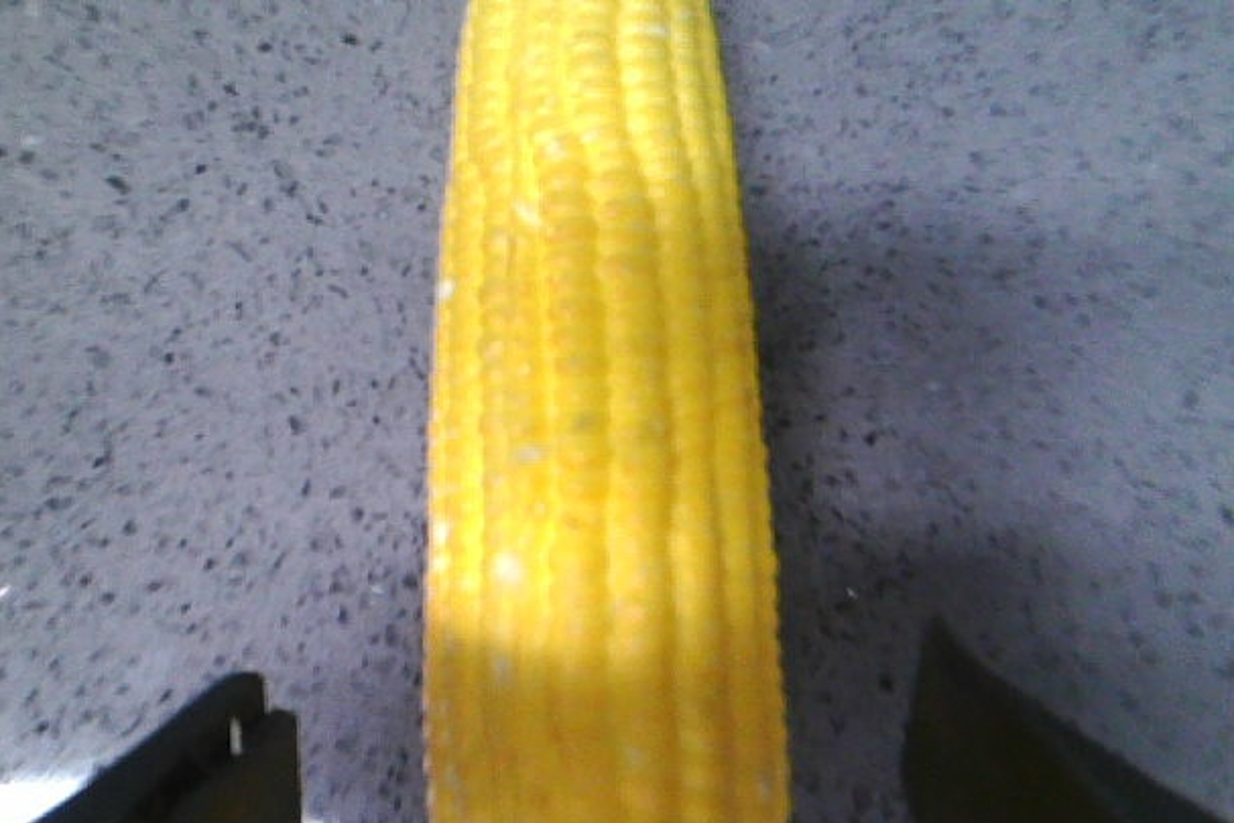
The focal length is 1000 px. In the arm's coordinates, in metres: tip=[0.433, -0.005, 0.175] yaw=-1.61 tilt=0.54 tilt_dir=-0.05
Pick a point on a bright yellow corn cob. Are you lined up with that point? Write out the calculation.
Bright yellow corn cob: pixel (608, 740)
Where the gripper would land: (601, 730)
Gap right in the image ≈ 0.001 m
Gap up in the image ≈ -0.001 m
Image right, in the arm's axes = (cos(yaw), sin(yaw)) = (cos(-1.61), sin(-1.61)) = (-0.039, -0.999)
Image up, in the arm's axes = (-sin(yaw), cos(yaw)) = (0.999, -0.039)
Move = gap right × image right + gap up × image up = 0.001 × (-0.039, -0.999) + (-0.001) × (0.999, -0.039) = (-0.001, -0.001) m
Goal = tip + move = (0.433, -0.005) + (-0.001, -0.001) = (0.432, -0.006) m
Distance to move = √((-0.001)² + (-0.001)²) = 0.001 m
Lined up (within 0.02 m)? 0.001 < 0.02, so yes
